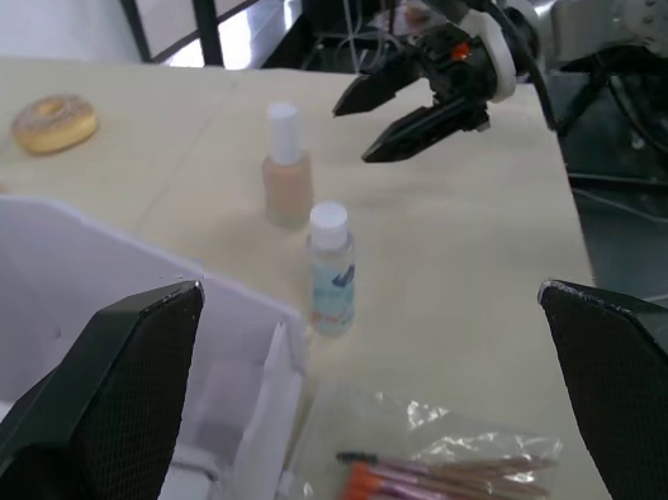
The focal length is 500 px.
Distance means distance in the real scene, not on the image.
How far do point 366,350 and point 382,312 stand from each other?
0.036 m

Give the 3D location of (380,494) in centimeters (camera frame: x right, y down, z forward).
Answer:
(2.5, 13.3, 26.8)

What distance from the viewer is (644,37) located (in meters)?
0.343

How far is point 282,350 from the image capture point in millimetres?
279

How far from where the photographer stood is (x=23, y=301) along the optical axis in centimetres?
29.5

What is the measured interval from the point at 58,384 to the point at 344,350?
29.3cm

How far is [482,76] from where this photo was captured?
0.346 metres

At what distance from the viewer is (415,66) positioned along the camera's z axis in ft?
1.284

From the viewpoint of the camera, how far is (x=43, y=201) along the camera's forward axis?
10.18 inches

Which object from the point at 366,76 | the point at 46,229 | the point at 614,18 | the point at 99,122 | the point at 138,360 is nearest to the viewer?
the point at 138,360

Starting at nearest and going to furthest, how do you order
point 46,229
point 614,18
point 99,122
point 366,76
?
point 46,229, point 614,18, point 366,76, point 99,122

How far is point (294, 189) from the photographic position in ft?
1.351

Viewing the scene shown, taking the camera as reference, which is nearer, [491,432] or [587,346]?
[587,346]

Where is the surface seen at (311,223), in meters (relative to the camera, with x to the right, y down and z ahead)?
(-0.014, -0.016, 0.299)

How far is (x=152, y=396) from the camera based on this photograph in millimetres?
74

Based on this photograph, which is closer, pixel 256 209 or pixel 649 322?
pixel 649 322

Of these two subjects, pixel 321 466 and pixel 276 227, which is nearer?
pixel 321 466

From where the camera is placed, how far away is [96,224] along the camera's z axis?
0.261 meters

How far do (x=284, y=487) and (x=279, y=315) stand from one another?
0.097 meters

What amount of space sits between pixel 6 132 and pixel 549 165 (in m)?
0.605

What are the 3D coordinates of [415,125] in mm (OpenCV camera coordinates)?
(57, -88, 355)

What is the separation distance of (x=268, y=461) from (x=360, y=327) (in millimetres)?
125

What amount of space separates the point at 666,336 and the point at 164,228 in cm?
42.6
